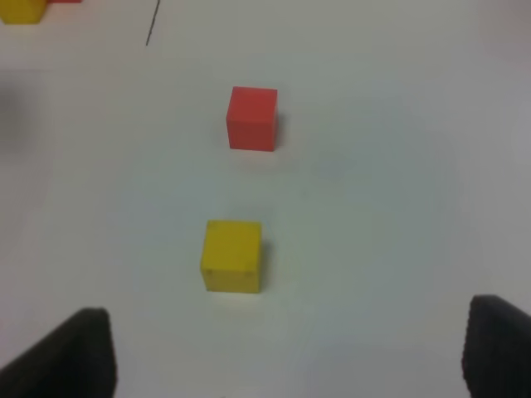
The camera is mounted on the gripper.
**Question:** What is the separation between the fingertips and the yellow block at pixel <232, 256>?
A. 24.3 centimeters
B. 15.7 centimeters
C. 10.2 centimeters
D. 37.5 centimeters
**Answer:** A.

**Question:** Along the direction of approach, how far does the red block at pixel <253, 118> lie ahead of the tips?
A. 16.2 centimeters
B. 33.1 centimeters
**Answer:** B.

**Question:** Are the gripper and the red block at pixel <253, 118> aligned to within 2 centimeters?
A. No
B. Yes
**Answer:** A.

